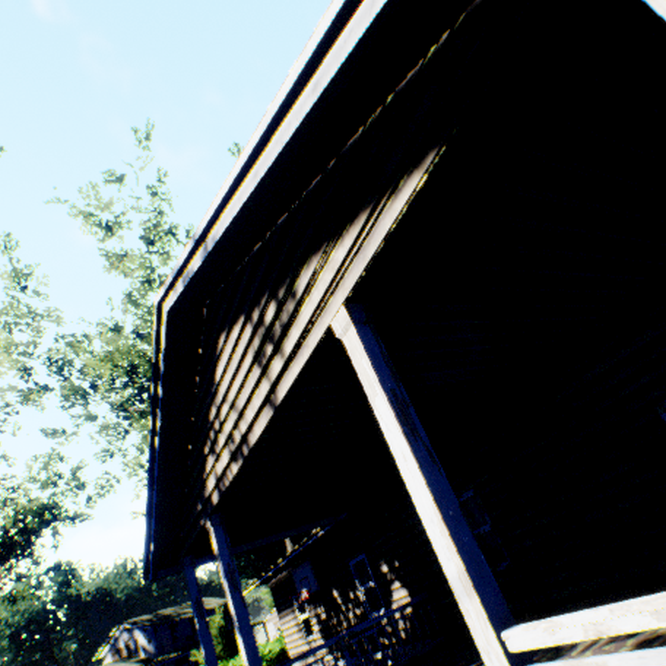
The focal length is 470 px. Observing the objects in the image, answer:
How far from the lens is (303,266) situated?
4145mm

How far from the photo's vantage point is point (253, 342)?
17.0ft

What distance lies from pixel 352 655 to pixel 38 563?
4865 centimetres

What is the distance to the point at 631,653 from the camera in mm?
1868

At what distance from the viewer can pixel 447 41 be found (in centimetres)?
266

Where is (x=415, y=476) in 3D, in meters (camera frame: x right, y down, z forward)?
(0.56, 0.97, 2.97)

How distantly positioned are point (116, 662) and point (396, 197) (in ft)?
201

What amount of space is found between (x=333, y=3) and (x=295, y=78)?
1.47 ft

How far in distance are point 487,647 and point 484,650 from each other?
4 centimetres

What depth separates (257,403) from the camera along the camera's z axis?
17.0 feet

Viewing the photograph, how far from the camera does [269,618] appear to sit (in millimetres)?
67308

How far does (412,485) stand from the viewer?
9.84 feet

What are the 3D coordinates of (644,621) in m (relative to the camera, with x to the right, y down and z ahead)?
(1.36, 1.25, 1.78)

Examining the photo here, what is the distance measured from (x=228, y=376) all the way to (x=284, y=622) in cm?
1574

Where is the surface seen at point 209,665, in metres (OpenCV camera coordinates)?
(-2.16, 5.91, 7.85)

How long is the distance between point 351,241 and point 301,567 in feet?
46.9

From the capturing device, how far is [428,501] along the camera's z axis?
2867mm

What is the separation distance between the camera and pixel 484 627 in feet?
8.15

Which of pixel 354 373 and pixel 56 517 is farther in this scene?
pixel 56 517
